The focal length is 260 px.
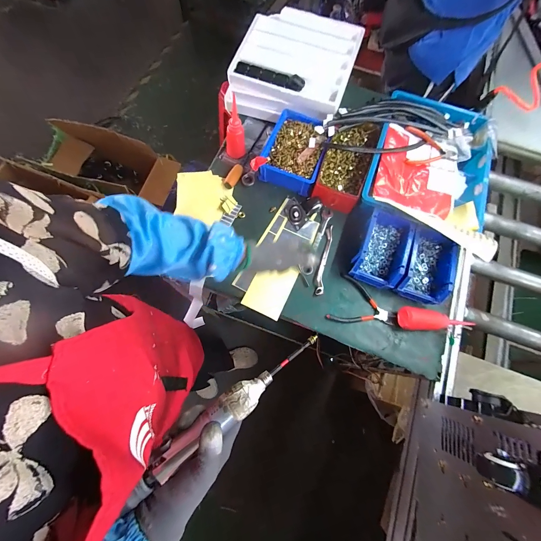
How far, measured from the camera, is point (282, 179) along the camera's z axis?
0.66m

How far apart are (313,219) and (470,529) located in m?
0.63

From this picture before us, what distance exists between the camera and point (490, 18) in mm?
656

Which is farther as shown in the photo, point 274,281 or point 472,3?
point 472,3

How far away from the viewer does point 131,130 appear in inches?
67.80

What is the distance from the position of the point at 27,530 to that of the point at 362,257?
1.893ft

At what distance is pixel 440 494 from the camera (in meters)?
0.47

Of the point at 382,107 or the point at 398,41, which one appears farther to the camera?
the point at 398,41

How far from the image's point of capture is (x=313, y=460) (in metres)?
1.43

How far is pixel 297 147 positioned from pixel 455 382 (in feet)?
2.23

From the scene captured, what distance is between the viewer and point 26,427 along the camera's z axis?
0.17 meters

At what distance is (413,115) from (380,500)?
1.47 metres

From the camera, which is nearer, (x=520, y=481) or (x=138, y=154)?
(x=520, y=481)

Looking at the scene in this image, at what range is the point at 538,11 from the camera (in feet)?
3.06

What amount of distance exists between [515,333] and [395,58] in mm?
868

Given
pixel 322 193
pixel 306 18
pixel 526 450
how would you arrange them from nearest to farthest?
pixel 526 450 < pixel 322 193 < pixel 306 18

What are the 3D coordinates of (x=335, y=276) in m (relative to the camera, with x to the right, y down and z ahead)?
(0.160, 0.014, 0.634)

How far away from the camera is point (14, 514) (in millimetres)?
160

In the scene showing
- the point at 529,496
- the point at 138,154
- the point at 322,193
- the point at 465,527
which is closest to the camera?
the point at 529,496

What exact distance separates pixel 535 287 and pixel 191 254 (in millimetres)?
894

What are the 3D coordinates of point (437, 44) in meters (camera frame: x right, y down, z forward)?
(0.450, -0.611, 0.704)

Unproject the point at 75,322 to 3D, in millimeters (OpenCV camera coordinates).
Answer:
(-167, 44, 217)

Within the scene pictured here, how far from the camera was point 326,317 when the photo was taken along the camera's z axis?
59.0 centimetres
